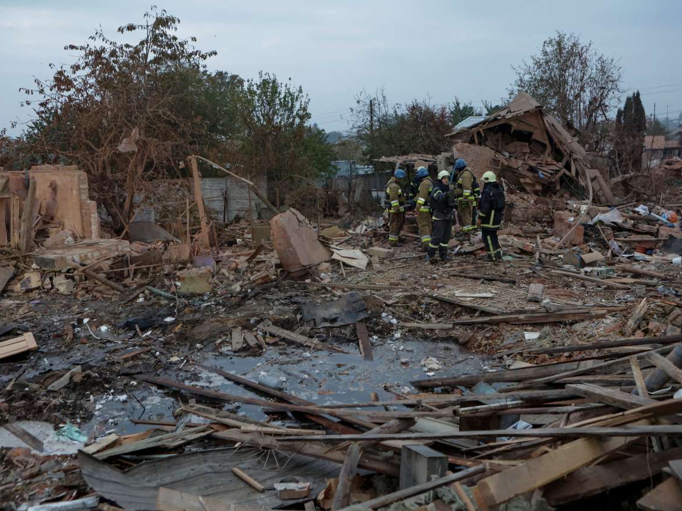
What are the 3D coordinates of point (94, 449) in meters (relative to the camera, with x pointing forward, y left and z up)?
(4.37, 1.98, -1.56)

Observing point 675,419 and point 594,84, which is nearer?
point 675,419

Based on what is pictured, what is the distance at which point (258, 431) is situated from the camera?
14.0 ft

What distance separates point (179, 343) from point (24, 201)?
6.53 metres

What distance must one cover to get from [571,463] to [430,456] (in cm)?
76

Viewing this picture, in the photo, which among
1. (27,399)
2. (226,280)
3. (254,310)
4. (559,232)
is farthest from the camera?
(559,232)

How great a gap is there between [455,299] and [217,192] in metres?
13.0

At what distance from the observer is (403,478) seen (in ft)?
11.0

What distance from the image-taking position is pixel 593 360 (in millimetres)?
5047

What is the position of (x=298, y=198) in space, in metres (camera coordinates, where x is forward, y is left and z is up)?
(20.79, 1.61, 2.16)

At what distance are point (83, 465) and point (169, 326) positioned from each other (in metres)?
4.47

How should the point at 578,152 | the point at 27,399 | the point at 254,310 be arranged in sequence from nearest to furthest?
the point at 27,399
the point at 254,310
the point at 578,152

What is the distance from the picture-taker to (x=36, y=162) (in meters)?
16.1

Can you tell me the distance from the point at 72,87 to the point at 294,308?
11.4m

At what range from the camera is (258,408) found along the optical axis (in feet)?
18.1

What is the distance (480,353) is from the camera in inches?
273

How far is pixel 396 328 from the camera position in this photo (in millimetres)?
7740

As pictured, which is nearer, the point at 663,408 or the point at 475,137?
the point at 663,408

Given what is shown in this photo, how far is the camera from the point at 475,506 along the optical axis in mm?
2849

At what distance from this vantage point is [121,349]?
7335 mm

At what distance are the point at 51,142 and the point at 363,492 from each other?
612 inches

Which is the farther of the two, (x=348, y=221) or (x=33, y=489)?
(x=348, y=221)

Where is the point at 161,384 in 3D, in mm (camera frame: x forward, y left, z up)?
(6110, 2012, -1449)
